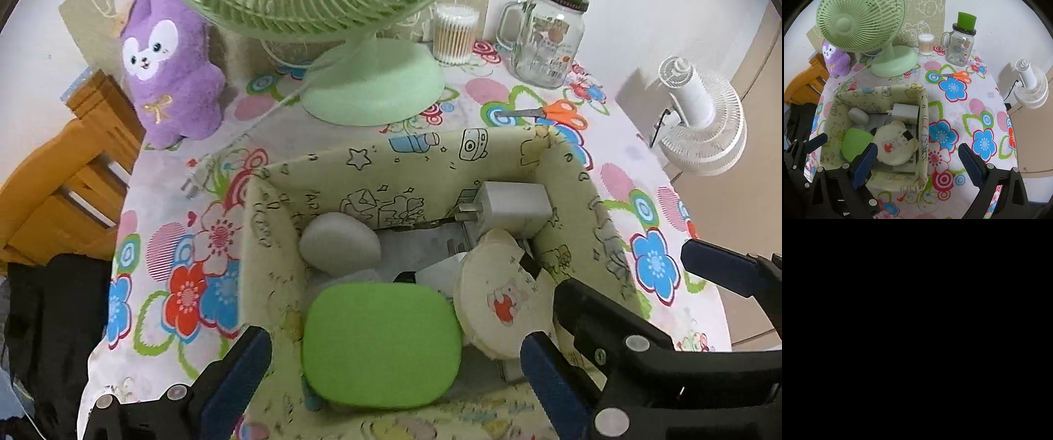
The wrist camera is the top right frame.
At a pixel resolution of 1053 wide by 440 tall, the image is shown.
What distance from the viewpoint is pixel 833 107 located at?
164 mm

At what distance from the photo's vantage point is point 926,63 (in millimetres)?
319

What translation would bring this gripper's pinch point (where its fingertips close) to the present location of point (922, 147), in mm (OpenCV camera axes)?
(5, 3, -6)

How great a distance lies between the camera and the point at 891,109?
215 mm

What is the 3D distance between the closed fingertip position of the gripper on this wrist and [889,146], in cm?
6.6

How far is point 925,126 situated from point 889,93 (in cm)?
8.6

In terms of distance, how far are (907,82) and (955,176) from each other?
27.5 centimetres

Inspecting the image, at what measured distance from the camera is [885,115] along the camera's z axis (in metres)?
0.243

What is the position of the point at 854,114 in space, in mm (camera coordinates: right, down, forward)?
(-140, -1, 198)

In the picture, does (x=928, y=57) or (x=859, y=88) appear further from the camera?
(x=928, y=57)

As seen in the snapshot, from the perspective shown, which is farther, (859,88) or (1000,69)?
(1000,69)

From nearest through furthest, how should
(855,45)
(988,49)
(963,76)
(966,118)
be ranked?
(855,45) < (966,118) < (963,76) < (988,49)

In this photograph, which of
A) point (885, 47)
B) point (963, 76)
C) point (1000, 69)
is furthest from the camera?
point (1000, 69)

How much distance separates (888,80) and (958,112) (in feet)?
0.740

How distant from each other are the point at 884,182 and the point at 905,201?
0.385ft

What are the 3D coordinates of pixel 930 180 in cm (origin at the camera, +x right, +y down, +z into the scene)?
(2.8, 13.8, 18.9)

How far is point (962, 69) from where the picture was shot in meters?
0.305

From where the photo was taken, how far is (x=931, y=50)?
12.75 inches

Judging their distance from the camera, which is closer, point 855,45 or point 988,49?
point 855,45

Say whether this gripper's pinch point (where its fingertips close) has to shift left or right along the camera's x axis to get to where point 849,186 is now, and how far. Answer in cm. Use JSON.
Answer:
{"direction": "left", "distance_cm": 4.6}

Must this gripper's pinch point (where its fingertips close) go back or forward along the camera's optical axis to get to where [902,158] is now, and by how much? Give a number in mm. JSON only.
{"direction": "forward", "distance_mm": 39}

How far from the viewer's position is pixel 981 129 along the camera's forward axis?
22.4 centimetres

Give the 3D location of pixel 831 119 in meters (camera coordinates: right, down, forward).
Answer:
(-0.177, 0.008, 0.158)

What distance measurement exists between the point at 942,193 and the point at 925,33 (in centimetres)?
47.9

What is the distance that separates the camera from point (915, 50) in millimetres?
354

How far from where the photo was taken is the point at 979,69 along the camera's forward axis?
1.001ft
